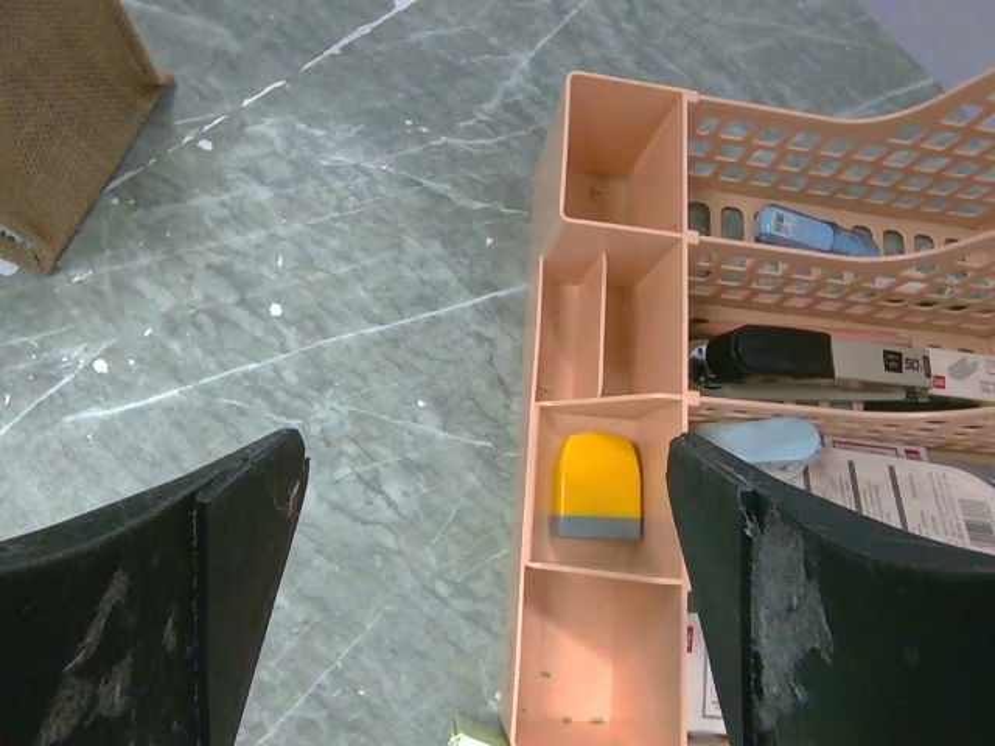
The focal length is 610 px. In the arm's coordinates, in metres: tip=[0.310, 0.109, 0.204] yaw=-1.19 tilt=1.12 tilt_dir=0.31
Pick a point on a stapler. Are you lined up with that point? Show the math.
Stapler: at (778, 355)
Going straight down, the gripper lands at: (452, 480)
Offset right in the image ≈ 0.165 m
Offset up in the image ≈ 0.063 m
Image right, in the arm's axes = (cos(yaw), sin(yaw)) = (cos(-1.19), sin(-1.19)) = (0.372, -0.928)
Image up, in the arm's axes = (-sin(yaw), cos(yaw)) = (0.928, 0.372)
Move = offset right × image right + offset up × image up = 0.165 × (0.372, -0.928) + 0.063 × (0.928, 0.372) = (0.120, -0.130) m
New position = tip + move = (0.310, 0.109) + (0.120, -0.130) = (0.430, -0.021) m
Distance to move = √(0.120² + (-0.130)²) = 0.177 m
Lined up (within 0.02 m)? 0.177 ≥ 0.02, so no
